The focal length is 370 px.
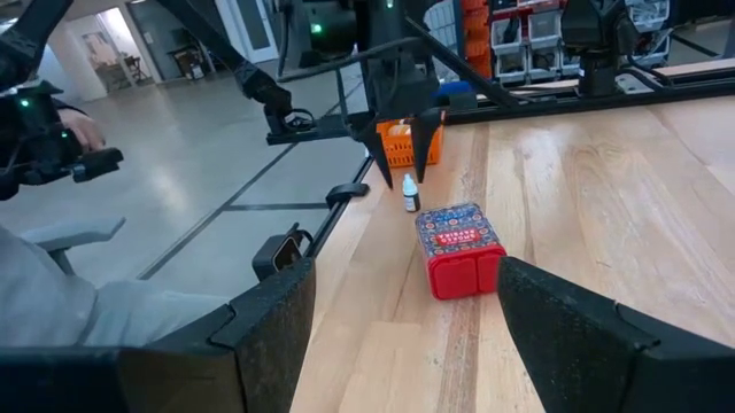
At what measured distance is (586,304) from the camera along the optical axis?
2.89 inches

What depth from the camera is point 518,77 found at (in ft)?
7.042

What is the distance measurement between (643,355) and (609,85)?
2.209 feet

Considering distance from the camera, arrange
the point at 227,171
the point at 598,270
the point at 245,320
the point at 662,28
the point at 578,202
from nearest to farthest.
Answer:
the point at 245,320 → the point at 598,270 → the point at 578,202 → the point at 662,28 → the point at 227,171

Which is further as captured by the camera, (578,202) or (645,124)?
(645,124)

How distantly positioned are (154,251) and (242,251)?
0.633m

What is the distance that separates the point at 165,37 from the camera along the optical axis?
17.343ft

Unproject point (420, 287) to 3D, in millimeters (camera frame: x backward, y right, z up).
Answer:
(-352, 48, -75)

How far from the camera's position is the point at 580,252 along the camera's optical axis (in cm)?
34.3

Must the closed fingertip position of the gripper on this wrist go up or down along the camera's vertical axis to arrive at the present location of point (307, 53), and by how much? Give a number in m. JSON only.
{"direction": "up", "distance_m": 0.169}

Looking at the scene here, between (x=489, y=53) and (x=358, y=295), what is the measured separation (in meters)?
2.368

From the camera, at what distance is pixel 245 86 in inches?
29.31

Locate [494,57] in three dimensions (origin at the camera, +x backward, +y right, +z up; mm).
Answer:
(-2214, 746, 902)

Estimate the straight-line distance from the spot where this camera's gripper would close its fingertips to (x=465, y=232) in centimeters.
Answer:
24.0

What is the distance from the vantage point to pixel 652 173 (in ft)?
1.390

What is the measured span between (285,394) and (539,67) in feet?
7.961

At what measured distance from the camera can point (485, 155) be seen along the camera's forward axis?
21.86 inches

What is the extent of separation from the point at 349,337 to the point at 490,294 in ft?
0.422

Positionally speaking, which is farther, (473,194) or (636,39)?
(636,39)

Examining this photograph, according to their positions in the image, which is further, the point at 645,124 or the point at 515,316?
the point at 645,124

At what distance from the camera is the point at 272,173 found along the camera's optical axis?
9.466 feet

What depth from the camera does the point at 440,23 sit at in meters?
2.499

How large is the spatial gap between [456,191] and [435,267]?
200mm

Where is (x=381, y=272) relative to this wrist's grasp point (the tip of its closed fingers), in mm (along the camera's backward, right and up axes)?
(-272, 2, -47)

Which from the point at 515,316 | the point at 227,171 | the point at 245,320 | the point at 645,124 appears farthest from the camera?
the point at 227,171

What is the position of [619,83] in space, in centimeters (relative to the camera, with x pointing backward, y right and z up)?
(-61.4, 41.7, 20.9)

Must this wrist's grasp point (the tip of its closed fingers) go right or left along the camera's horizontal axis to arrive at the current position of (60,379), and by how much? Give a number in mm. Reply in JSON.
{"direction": "left", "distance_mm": 40}
